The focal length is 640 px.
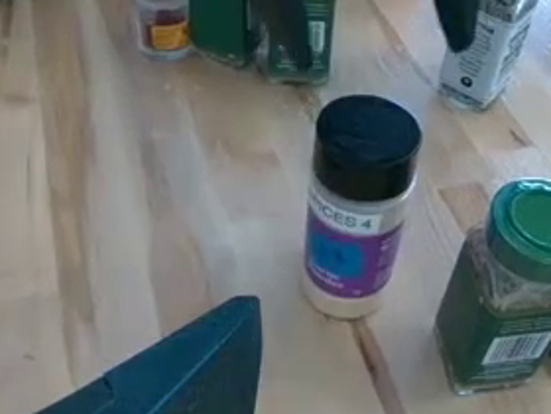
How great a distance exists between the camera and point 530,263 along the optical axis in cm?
22.7

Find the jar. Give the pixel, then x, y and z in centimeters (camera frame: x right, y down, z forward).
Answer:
(365, 202), at (3.7, -0.2, 25.7)

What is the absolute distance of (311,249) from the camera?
0.977 feet

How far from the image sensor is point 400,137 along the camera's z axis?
0.823 feet

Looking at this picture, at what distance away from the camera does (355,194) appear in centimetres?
25.5

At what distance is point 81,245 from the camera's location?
1.179 feet

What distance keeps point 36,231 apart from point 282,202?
13.4 centimetres

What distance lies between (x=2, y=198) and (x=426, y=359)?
0.819ft

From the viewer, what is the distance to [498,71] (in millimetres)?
420

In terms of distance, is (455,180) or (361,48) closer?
(455,180)

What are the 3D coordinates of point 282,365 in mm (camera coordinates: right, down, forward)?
(4, 77, 311)

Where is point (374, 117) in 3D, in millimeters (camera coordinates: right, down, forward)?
(41, -36, 256)

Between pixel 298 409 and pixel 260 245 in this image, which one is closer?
pixel 298 409

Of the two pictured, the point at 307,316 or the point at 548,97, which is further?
the point at 548,97

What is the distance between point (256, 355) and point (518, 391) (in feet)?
0.787

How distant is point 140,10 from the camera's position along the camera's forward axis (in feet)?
1.487

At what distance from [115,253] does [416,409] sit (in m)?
0.178

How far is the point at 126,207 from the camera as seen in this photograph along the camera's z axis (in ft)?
1.241
